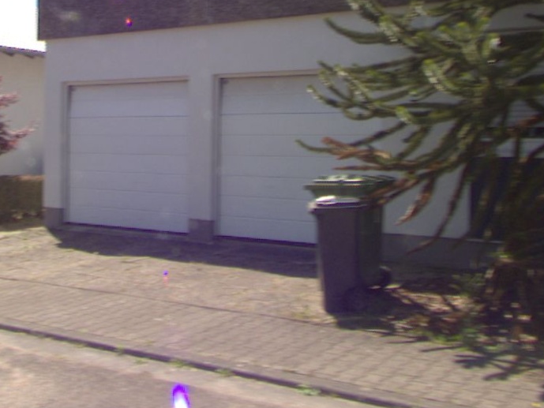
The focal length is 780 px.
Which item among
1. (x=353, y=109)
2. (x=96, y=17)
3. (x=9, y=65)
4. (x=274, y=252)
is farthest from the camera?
(x=9, y=65)

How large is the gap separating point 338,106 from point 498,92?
1.97 meters

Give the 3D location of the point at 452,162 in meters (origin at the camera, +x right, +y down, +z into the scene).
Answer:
(1.57, -0.37, 7.27)

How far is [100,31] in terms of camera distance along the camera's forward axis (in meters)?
11.0

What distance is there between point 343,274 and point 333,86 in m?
2.06

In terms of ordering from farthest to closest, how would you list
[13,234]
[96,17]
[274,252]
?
1. [13,234]
2. [96,17]
3. [274,252]

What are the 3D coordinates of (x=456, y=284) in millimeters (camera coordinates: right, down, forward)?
(1810, 763, 8341)

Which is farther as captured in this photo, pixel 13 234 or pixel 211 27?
pixel 13 234

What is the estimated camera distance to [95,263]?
29.7 feet

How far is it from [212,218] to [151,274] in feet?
6.99

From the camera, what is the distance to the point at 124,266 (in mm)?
8871

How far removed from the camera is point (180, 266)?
8936 mm

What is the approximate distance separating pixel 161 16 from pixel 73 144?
2508 millimetres

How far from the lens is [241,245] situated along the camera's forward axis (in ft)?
33.9

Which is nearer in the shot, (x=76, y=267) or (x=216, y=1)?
(x=76, y=267)

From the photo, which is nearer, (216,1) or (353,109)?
(353,109)

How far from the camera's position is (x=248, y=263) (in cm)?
934

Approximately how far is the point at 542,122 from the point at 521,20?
1697 mm

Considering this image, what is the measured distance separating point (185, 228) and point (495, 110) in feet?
17.4

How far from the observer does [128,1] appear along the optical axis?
1073 centimetres

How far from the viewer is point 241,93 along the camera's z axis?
33.9 ft

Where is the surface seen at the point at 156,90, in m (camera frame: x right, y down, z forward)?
(-1.66, -1.56, 10.96)

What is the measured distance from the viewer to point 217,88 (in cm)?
1043
